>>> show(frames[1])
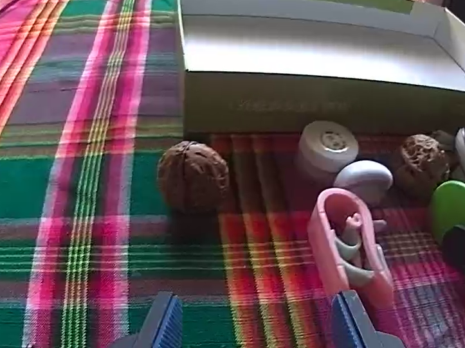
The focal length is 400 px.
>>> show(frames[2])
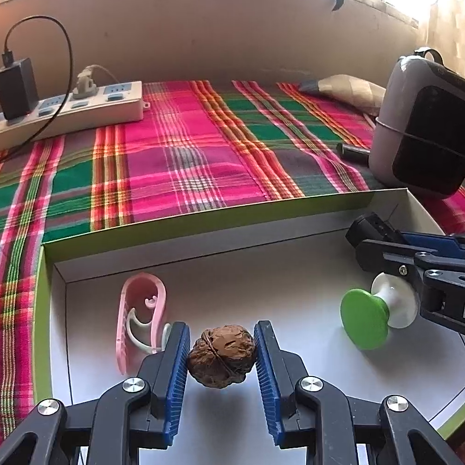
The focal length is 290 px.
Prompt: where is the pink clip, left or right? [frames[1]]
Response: Right

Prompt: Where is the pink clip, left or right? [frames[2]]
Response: Left

